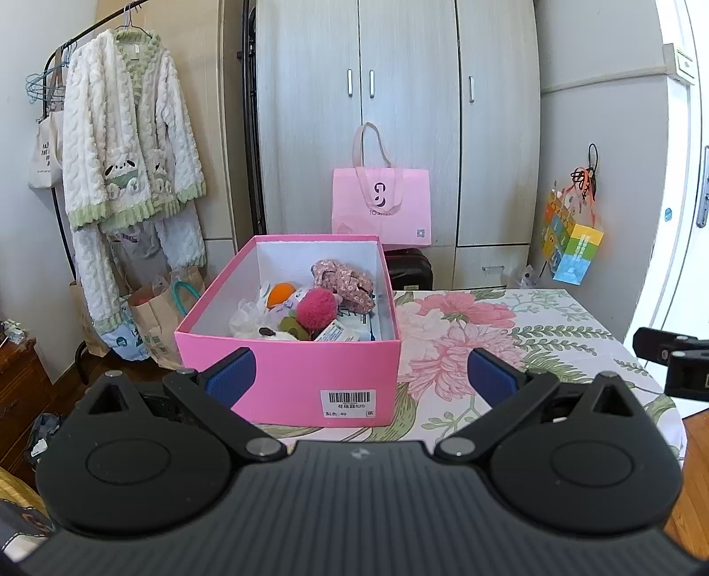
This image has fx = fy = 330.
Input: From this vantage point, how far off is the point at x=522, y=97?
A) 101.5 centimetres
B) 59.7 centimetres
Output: A)
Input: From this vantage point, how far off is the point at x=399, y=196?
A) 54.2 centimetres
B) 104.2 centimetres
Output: B)
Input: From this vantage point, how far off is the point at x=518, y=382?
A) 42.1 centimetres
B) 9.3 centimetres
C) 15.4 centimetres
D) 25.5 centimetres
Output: B)
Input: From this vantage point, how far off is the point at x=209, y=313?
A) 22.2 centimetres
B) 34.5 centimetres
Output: B)
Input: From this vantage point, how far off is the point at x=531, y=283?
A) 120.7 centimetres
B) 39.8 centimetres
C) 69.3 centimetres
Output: A)
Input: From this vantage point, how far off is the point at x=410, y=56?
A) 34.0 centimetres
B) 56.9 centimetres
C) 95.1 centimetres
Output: C)
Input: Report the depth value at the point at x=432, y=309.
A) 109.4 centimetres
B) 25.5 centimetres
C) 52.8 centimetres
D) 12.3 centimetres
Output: C)
